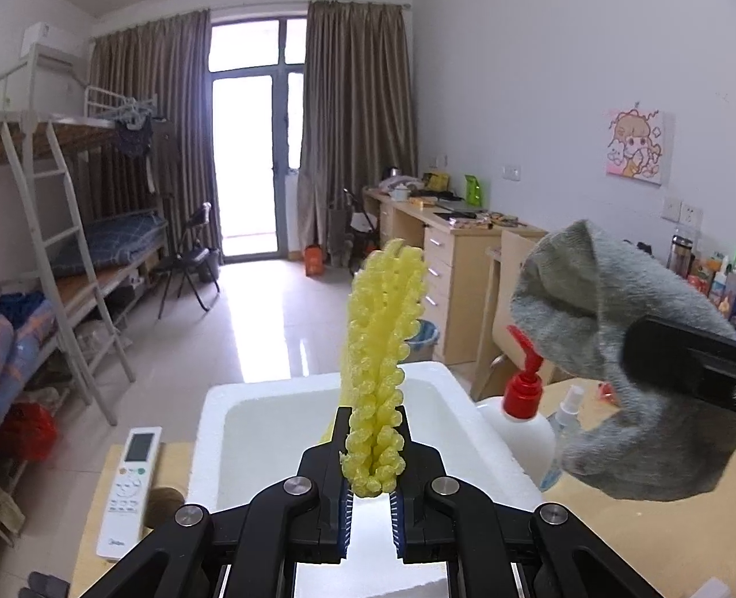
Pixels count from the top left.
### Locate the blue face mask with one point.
I'd need a view that shows the blue face mask, and this one doesn't.

### At which pixel can you see the white remote, and how far away, in cm?
(128, 494), 25.8 cm

### red-capped white bottle visible?
Yes.

### So how far is the white foam box located at (458, 408) from point (94, 440)?
169.7 cm.

